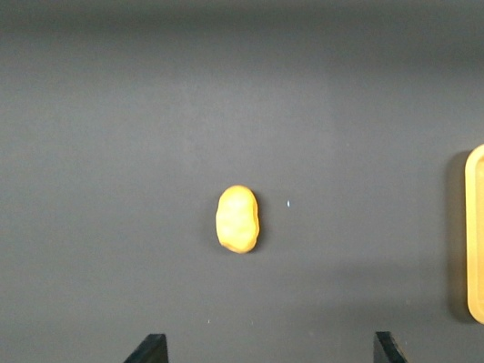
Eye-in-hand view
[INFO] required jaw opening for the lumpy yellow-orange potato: 58 millimeters
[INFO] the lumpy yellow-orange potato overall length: 94 millimeters
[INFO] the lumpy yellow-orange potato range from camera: 482 millimeters
